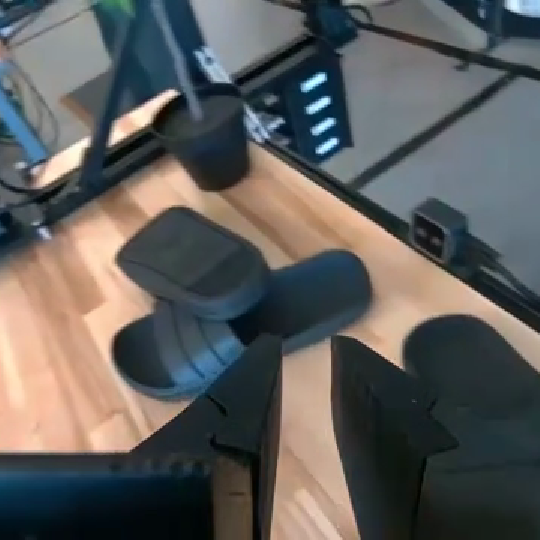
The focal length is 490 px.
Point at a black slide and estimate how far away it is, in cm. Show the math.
Position in the image: (177, 347)
Endpoints: (120, 373), (363, 266)
Apparent span = √((363 − 120)² + (373 − 266)²) = 266 px
Real span ≈ 24.8 cm
Distance = focal length × real span ÷ apparent span = 490 × 24.8 ÷ 266 = 45.7 cm
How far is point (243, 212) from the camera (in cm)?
60.5
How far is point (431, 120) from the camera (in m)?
2.11
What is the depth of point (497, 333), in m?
0.38
